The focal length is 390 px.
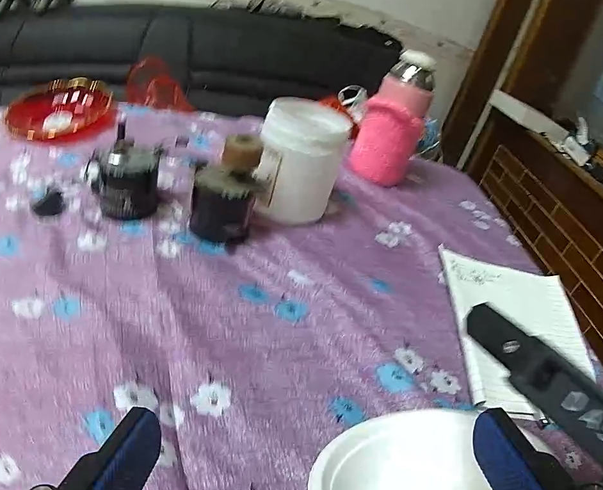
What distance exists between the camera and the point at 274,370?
0.257m

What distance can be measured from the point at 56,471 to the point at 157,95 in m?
0.737

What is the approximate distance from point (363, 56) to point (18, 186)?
4.311ft

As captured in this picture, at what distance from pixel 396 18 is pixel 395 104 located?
1.326 meters

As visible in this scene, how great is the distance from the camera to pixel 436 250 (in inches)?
17.05

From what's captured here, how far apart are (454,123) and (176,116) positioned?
134.2 cm

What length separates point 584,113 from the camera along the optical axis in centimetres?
109.9

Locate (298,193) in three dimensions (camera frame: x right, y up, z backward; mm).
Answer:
(-3, 50, -380)

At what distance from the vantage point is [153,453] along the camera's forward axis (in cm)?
10.0

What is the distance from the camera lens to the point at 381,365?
277 millimetres

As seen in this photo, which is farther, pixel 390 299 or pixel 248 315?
pixel 390 299

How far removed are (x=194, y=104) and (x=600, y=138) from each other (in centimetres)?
136.9

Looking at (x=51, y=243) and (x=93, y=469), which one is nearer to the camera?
(x=93, y=469)

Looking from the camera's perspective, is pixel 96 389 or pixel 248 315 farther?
pixel 248 315

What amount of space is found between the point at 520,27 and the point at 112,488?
1.792m

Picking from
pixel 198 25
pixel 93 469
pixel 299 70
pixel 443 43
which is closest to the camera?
pixel 93 469

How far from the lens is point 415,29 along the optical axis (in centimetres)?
151.1

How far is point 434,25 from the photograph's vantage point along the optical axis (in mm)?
1509

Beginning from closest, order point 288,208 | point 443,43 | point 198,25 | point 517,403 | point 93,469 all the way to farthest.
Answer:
point 93,469 → point 517,403 → point 288,208 → point 198,25 → point 443,43

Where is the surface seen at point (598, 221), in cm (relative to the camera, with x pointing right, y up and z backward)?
(76.0, 8.9, -80.5)

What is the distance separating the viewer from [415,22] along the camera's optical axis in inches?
58.66

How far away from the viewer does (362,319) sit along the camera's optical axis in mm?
314

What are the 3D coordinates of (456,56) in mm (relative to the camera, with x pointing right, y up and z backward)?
(707, 911, -1606)
